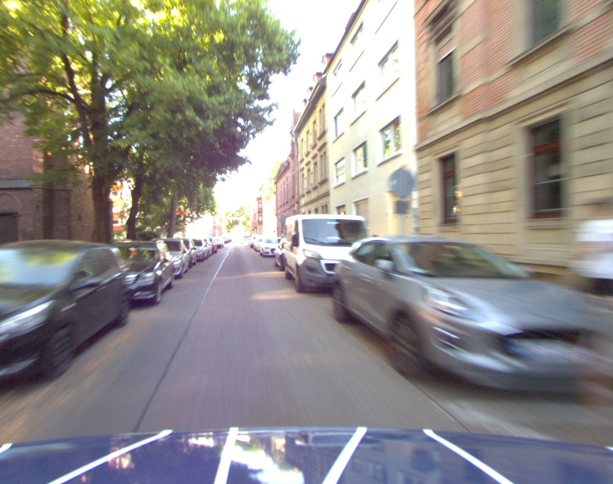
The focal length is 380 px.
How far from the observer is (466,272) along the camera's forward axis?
19.6 feet

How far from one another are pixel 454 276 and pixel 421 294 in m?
1.87

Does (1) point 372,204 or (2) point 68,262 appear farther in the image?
(1) point 372,204

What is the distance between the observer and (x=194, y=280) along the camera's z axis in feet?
44.6

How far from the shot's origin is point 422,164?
13.2 metres

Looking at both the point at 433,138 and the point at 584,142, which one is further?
the point at 433,138

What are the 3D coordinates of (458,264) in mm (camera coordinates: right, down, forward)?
(2053, 320, 5873)

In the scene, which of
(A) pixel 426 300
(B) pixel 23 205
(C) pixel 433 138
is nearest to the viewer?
(A) pixel 426 300

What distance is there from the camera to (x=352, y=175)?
20541mm

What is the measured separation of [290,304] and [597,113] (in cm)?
661

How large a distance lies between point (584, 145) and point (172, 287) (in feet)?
32.2

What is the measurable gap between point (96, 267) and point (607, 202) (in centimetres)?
836

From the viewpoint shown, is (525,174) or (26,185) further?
(26,185)

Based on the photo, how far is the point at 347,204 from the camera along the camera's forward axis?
70.7 feet

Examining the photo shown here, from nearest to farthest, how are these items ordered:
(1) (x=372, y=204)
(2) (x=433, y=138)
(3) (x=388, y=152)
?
(2) (x=433, y=138)
(3) (x=388, y=152)
(1) (x=372, y=204)

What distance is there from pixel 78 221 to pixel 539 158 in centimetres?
3104

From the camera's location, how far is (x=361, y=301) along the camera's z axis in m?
5.57

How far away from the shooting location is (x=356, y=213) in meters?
20.6

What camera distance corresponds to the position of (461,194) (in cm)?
1110

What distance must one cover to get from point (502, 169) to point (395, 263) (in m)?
6.02

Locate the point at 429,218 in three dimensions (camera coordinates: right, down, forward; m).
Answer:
(3.66, -0.73, 12.84)

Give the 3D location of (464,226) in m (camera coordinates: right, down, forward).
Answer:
(4.04, -0.40, 11.09)

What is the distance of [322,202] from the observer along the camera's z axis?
27.7 m
